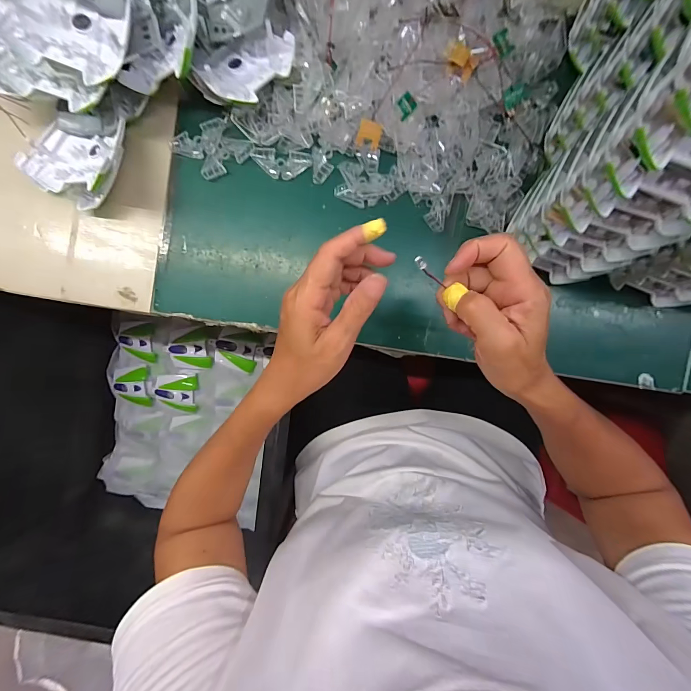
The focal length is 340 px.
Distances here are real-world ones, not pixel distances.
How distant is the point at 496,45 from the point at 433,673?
53.4 cm

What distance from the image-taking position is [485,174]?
377 mm

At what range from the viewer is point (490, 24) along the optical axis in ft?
1.18

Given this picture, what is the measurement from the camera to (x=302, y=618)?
237 millimetres

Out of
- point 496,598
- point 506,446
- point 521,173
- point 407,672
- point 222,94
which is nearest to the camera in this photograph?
point 407,672

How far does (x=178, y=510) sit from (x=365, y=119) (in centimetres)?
44.7

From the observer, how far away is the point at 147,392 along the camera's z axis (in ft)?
2.45

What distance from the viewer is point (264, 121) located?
37.7cm

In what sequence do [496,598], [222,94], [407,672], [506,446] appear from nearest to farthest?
[407,672] → [496,598] → [222,94] → [506,446]

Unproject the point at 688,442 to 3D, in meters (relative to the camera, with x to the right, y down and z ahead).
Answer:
(0.572, 0.162, 0.559)

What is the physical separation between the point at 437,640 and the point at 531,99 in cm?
50.9

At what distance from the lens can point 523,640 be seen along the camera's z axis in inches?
7.94

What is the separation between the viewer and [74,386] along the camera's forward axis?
0.64m

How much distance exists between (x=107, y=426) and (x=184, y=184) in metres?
0.65

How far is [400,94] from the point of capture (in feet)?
1.15

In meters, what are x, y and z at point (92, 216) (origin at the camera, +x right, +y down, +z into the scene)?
(-0.300, -0.152, 0.397)

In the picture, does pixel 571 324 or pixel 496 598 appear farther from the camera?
pixel 571 324

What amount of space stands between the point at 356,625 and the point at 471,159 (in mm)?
440

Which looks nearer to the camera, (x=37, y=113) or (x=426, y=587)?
(x=426, y=587)

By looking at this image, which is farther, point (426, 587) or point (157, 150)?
point (157, 150)

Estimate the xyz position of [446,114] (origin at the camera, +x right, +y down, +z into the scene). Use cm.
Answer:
(10.8, -24.7, 35.8)

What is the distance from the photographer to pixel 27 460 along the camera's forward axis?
551mm

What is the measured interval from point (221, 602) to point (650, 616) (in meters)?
0.30
